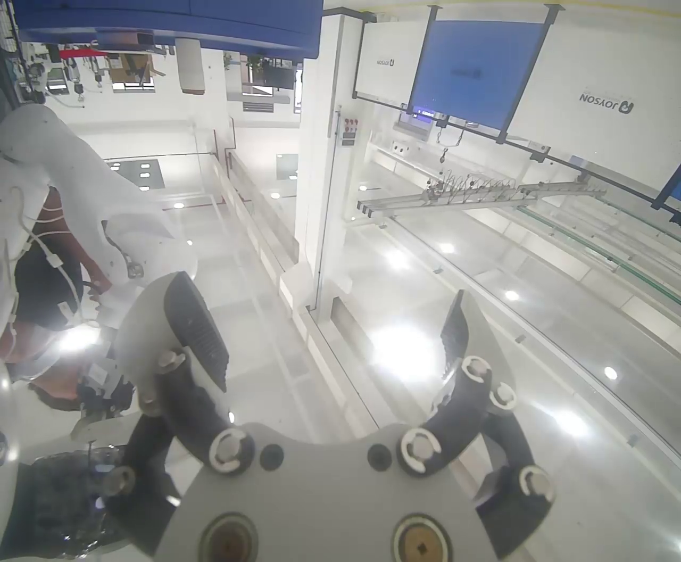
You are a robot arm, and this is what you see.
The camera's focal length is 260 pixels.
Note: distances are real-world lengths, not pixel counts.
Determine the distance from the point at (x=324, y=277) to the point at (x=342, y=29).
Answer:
13.8 feet
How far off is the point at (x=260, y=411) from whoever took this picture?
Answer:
Depth: 15.0 feet.
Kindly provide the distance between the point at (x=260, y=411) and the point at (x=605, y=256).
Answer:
21.1 feet or so.
